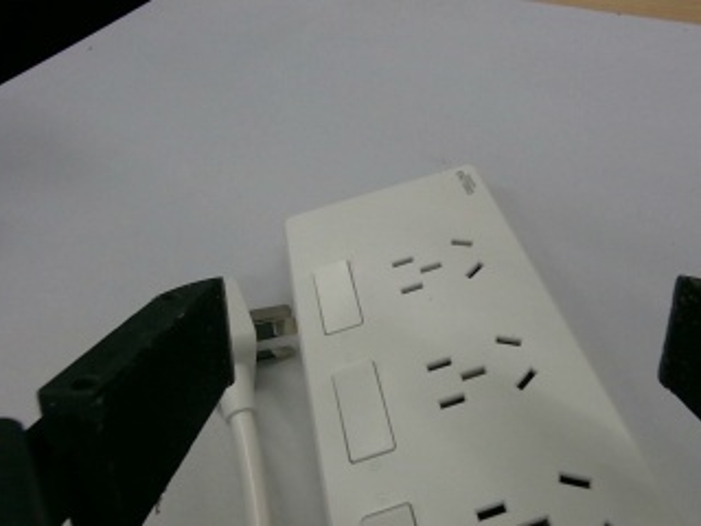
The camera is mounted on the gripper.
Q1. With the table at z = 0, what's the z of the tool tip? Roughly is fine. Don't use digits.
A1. three inches

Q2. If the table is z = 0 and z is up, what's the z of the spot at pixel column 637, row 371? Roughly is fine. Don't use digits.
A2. zero inches

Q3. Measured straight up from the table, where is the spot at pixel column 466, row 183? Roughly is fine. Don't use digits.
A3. one inch

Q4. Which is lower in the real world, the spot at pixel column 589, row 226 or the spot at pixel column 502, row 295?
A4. the spot at pixel column 589, row 226

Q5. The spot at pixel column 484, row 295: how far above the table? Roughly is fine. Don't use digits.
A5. one inch

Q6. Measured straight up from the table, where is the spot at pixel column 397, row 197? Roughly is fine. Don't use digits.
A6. one inch

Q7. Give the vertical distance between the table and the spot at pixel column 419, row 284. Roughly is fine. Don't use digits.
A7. one inch

